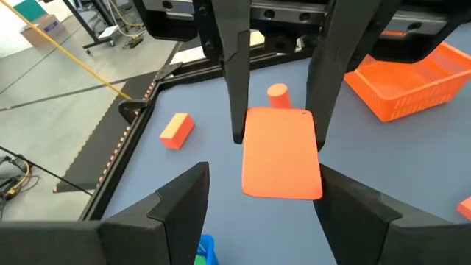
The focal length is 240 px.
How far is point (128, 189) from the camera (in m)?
0.391
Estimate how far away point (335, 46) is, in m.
0.114
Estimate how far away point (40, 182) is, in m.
2.053
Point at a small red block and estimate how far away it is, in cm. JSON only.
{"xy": [174, 135], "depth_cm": 40.0}
